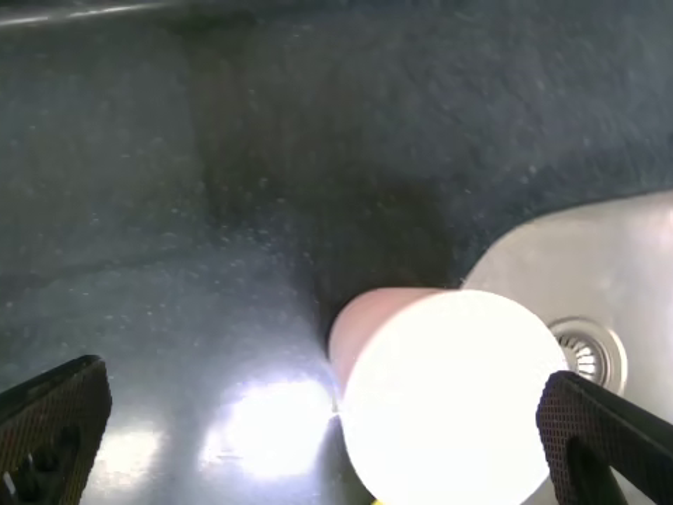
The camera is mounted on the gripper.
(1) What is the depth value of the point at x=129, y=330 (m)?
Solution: The camera is 0.205 m from the point at x=129, y=330.
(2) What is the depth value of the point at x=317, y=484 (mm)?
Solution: It's 228 mm away.
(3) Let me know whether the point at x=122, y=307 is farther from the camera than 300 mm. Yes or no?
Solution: No
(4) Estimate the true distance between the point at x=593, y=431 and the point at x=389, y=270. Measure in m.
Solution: It comes to 0.155 m.
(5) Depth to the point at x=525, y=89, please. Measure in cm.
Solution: About 25.4 cm.
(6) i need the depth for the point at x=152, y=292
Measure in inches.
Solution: Roughly 8.2 in.
